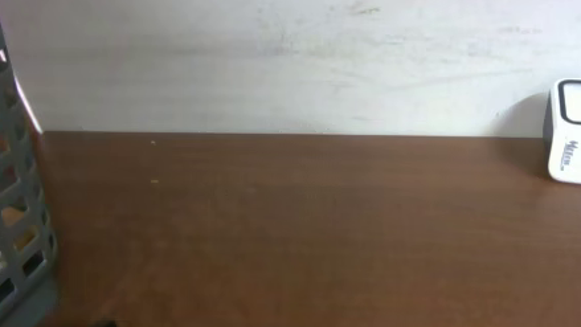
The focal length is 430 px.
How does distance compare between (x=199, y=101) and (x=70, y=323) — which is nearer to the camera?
(x=70, y=323)

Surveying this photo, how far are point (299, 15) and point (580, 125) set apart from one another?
14.40 inches

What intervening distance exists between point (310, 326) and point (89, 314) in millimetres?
176

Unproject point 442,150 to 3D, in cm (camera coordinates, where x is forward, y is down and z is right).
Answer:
(56.0, -1.8, 20.5)

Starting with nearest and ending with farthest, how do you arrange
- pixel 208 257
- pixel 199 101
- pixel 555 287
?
pixel 555 287 < pixel 208 257 < pixel 199 101

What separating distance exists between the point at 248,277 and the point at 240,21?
36.6 cm

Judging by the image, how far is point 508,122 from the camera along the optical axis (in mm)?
571

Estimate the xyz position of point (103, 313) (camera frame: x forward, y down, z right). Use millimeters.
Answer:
(351, 119, -146)

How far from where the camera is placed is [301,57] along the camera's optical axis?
1.969ft

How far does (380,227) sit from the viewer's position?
419mm

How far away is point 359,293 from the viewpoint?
340 millimetres

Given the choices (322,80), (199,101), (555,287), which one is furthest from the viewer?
(199,101)

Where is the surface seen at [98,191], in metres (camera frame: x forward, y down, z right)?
(0.538, 0.034, -0.226)

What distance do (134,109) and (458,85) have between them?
48.2 centimetres

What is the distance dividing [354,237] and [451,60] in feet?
0.970

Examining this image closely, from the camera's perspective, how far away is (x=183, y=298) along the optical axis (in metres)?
0.356

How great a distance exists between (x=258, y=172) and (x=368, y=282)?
238 mm

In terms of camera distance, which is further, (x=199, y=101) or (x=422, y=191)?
(x=199, y=101)

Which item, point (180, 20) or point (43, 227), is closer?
point (43, 227)

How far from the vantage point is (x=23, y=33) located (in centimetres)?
67.9

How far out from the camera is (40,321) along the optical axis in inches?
13.78

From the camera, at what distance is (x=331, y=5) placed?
56.1cm

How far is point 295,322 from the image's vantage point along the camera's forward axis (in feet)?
1.045
